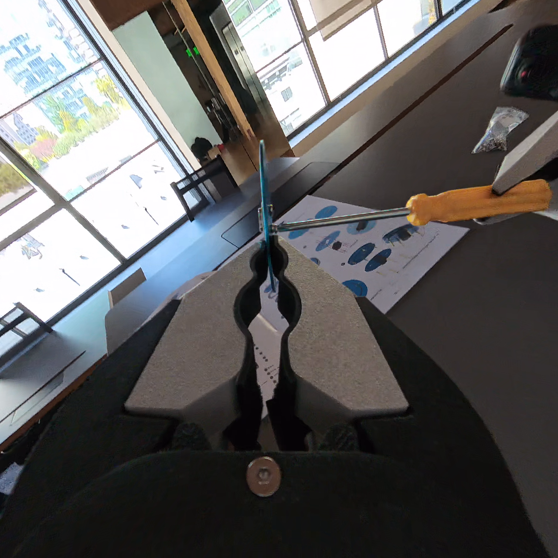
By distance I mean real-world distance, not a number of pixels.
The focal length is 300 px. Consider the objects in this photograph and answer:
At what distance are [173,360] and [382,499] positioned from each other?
0.173 ft

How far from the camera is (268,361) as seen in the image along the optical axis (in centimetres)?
29.5

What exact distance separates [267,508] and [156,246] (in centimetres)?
368.1

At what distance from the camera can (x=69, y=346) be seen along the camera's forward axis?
1.568m

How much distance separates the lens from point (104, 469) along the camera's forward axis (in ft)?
0.181

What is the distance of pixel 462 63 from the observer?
2.068 feet

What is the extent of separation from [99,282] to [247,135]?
224.9 cm

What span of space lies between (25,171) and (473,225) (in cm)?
354.0

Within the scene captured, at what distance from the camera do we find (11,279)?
9.442 ft

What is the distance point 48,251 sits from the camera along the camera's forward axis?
9.718 ft

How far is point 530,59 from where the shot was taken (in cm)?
22.1

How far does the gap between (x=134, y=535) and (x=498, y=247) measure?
0.330 m

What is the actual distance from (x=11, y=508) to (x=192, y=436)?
0.030 metres

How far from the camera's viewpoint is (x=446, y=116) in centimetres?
50.0

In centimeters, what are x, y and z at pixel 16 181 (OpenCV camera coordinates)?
(-240.4, -89.7, 263.9)

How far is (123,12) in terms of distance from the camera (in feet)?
7.763

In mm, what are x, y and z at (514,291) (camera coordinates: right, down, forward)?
(188, 9, 243)

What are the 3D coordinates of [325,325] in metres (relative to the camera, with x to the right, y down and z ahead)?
(0.013, 0.013, 0.086)
